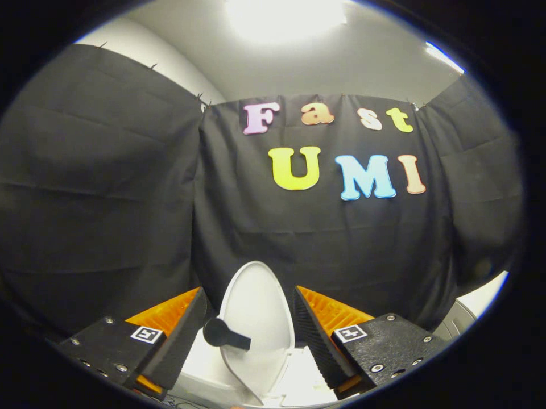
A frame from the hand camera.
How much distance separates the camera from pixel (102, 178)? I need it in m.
0.493 m
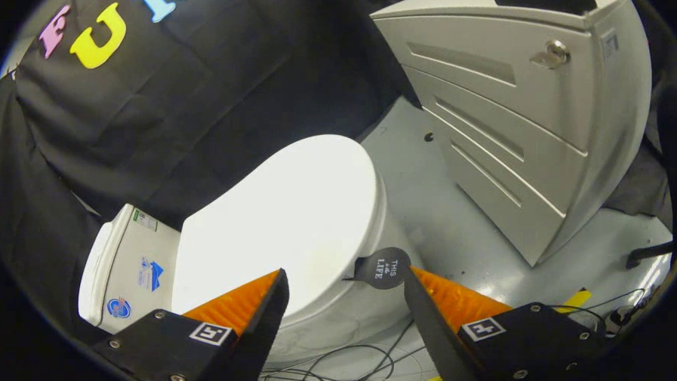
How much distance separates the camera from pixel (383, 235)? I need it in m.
0.261 m
